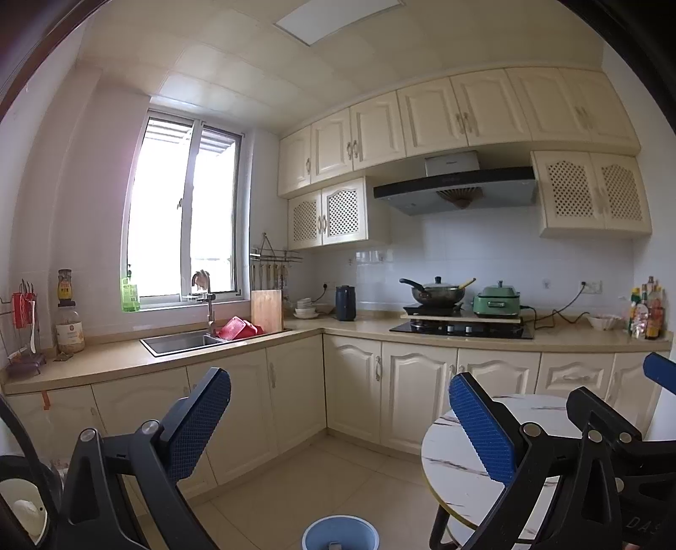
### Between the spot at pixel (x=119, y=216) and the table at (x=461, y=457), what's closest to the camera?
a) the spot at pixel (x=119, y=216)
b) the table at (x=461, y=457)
b

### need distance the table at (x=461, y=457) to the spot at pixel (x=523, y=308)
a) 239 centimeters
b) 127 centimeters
b

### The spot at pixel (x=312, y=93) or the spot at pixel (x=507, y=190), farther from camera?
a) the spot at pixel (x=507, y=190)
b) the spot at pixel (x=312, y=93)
b

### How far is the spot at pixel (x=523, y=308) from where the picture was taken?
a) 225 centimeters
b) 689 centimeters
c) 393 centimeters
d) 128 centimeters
d

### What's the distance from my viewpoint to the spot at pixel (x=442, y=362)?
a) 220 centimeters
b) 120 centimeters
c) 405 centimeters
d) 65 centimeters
b

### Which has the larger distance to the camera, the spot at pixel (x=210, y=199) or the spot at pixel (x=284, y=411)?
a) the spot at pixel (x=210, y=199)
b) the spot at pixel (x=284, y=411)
a

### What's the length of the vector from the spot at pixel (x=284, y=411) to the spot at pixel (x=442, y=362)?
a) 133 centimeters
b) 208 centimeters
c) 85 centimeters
c

